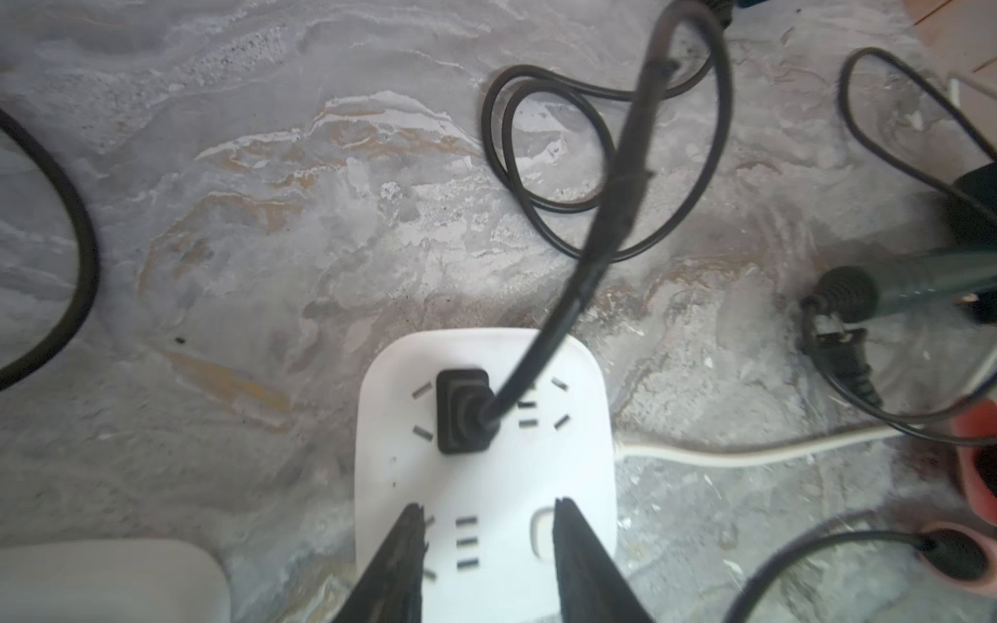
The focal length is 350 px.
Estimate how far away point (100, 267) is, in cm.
12.6
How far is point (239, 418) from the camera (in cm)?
13.0
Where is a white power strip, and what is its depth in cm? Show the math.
Location: (486, 496)
Endpoints: (354, 475), (614, 475)
Size in the image = 614 - 354 = 260 px
Physical size ≈ 9.4 cm
Depth = focal length × physical size / size in the image = 350 × 9.4 / 260 = 12.7 cm
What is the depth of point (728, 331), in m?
0.200
